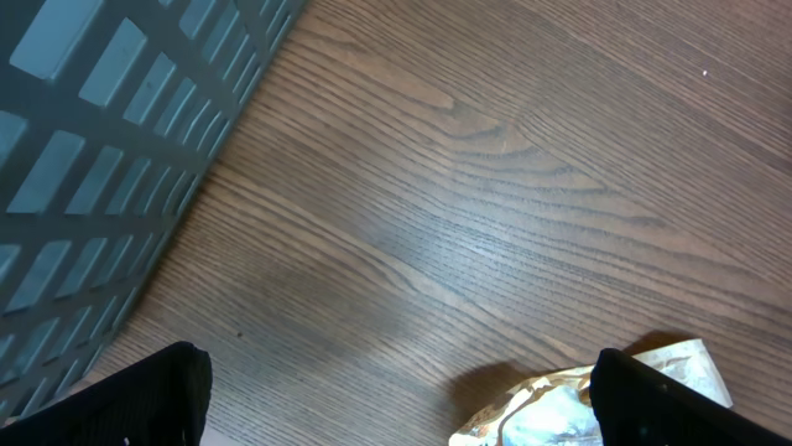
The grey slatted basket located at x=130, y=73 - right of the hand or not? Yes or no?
no

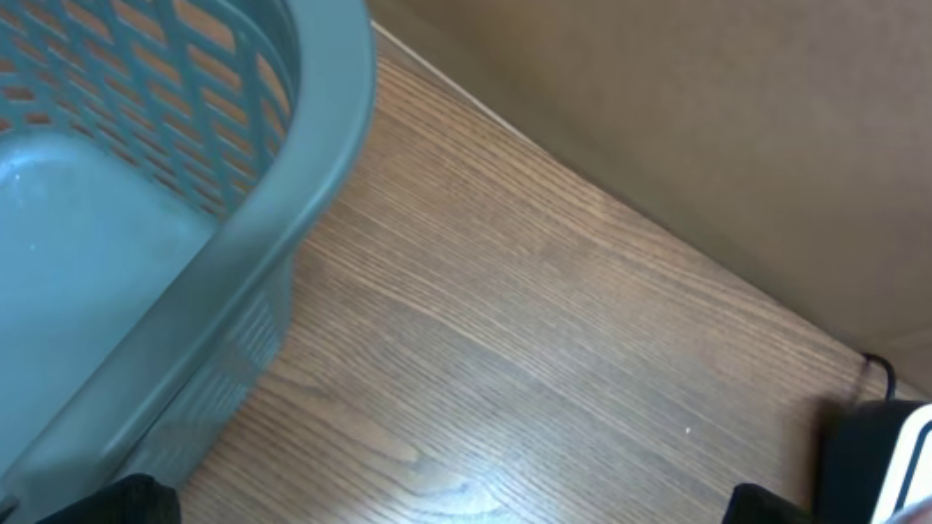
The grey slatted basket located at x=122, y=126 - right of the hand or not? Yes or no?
no

